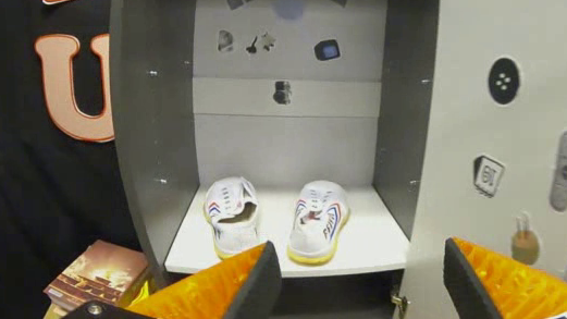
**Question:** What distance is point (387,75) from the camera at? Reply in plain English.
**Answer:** Point (387,75) is at a depth of 22.4 inches.

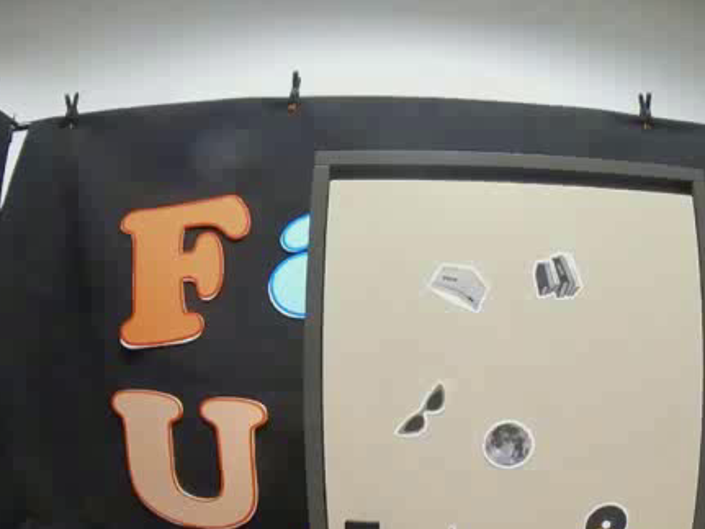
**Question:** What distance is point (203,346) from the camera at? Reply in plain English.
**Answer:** Point (203,346) is at a depth of 37.2 inches.

